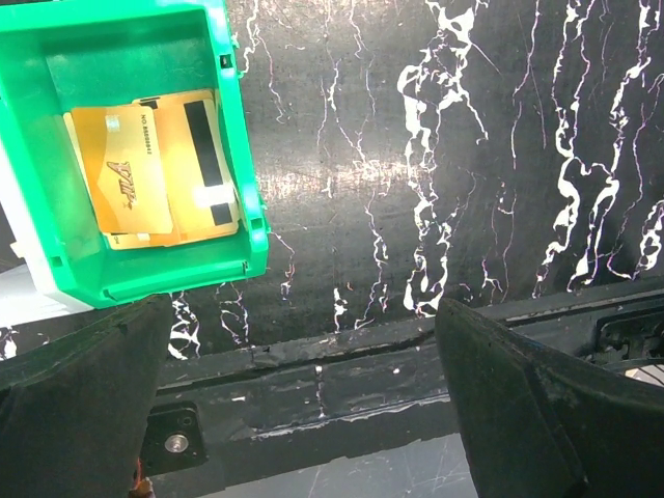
Operator: i need the depth for the spot at 560,215
Robot: about 41.3 cm
Operator: What's the depth of the spot at 50,408 in this frame?
Robot: about 7.8 cm
Operator: Is the spot at 243,475 nearer to the point the photo was taken from than the spot at 342,184? Yes or no?
Robot: no
Operator: Give me the depth of the spot at 189,397.
Robot: about 39.0 cm
Operator: Guess how far the spot at 144,392 is from the lens.
Robot: about 12.4 cm
